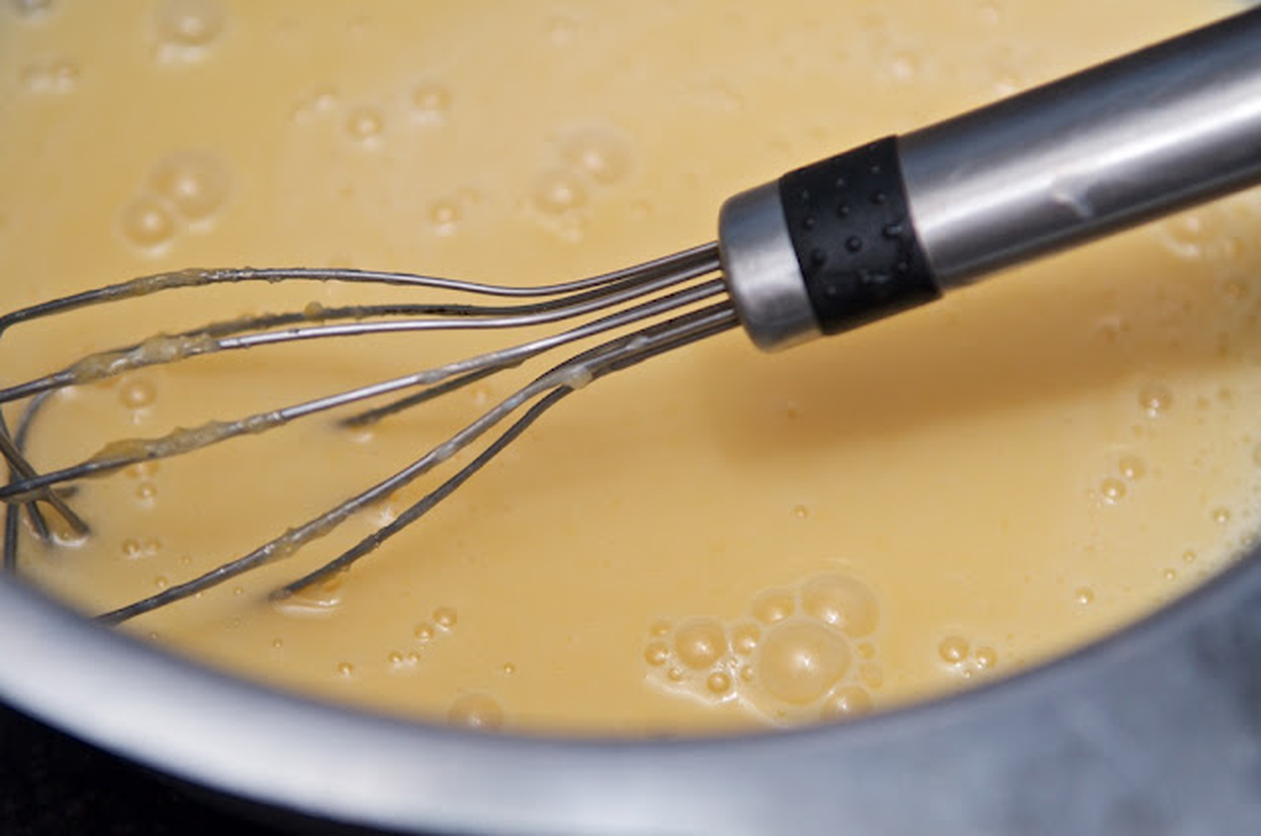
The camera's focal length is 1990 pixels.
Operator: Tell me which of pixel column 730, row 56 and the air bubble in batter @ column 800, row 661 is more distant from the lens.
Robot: Pixel column 730, row 56.
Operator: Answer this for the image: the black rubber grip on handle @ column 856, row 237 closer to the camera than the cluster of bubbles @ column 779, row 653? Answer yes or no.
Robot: Yes
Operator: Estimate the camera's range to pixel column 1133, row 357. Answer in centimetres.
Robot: Somewhere near 33.6 cm.
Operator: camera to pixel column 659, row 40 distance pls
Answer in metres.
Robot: It's 0.376 m away.
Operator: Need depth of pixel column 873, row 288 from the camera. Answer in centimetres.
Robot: Roughly 27.0 cm from the viewpoint.
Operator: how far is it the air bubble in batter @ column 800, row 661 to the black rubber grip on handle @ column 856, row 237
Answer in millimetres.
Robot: They're about 77 mm apart.
